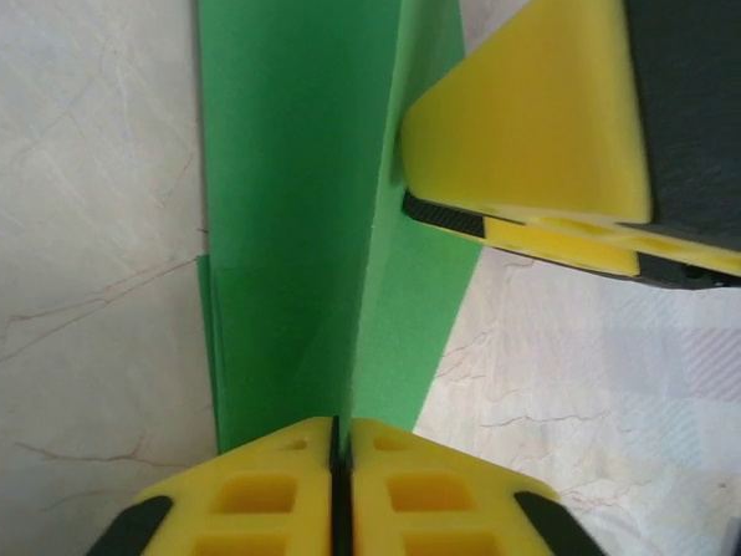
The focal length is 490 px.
[request] How far forward must the end effector still travel before its fingertips draw level with the green paper at (333, 295) in centimetres?
[reply] Approximately 2.3 centimeters.
[request] What horizontal-and-vertical displacement aligns the gripper with the green paper at (333, 295) in centimetres?
[reply] Approximately 0.1 centimeters to the left and 1.9 centimeters up.
